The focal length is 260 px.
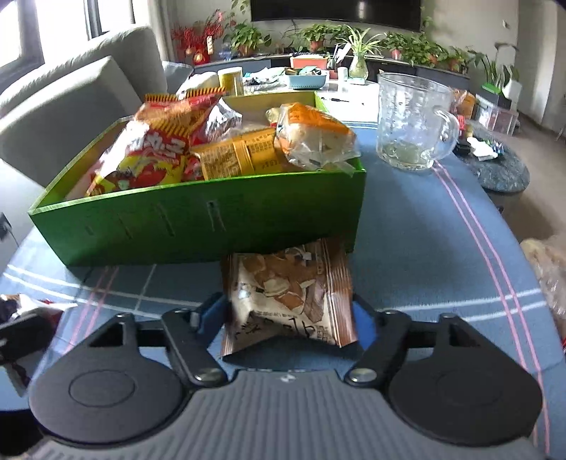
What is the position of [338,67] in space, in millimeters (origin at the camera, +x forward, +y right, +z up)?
(1004, 237, 766)

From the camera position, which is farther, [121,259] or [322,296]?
[121,259]

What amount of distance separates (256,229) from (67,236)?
0.531 ft

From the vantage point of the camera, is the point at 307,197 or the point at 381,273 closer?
the point at 307,197

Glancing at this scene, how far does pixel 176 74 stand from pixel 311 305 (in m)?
0.811

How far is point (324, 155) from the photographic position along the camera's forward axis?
14.3 cm

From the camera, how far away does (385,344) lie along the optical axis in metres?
0.071

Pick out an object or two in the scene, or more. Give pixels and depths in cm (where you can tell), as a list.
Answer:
- glass mug (410, 120)
- green box (198, 219): 15.7 cm
- brown snack packet (288, 293): 12.8 cm

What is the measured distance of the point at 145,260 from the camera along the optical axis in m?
0.183

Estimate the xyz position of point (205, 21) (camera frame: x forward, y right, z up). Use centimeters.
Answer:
(164.4, -69.3, 186.6)

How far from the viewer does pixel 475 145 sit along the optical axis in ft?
2.220

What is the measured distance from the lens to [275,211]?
156mm

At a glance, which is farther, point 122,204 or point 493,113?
point 493,113

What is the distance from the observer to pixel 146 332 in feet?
0.257

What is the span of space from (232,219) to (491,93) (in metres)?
2.668

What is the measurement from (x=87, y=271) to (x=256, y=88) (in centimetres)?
89.3

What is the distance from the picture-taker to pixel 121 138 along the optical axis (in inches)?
6.95

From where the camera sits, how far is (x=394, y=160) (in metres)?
0.265
